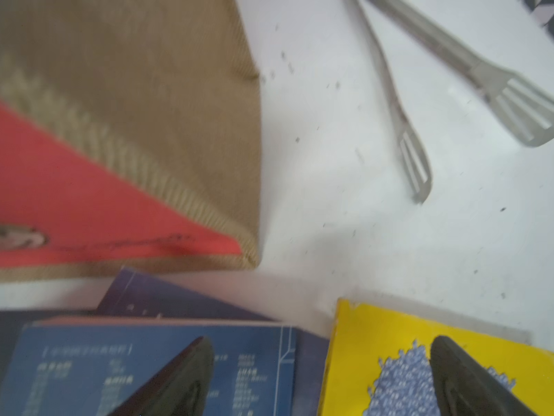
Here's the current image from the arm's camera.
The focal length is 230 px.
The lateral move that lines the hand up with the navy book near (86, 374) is 103 millimetres to the left.
